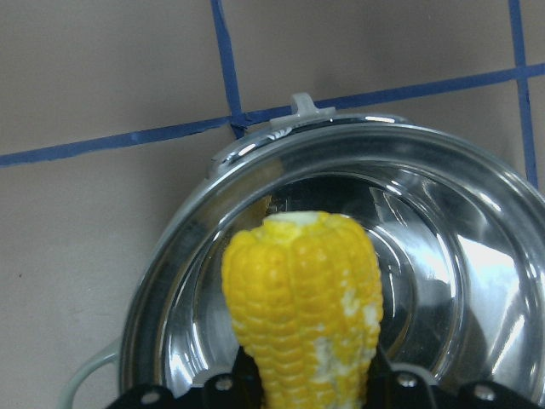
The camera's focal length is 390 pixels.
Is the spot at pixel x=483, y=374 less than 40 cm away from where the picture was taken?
yep
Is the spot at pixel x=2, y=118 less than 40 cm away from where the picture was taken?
yep
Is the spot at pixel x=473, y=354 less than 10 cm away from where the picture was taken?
nope
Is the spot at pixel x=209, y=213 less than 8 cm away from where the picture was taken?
nope
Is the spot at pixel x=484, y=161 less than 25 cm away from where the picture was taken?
yep
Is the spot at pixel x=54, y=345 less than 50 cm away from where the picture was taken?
yep
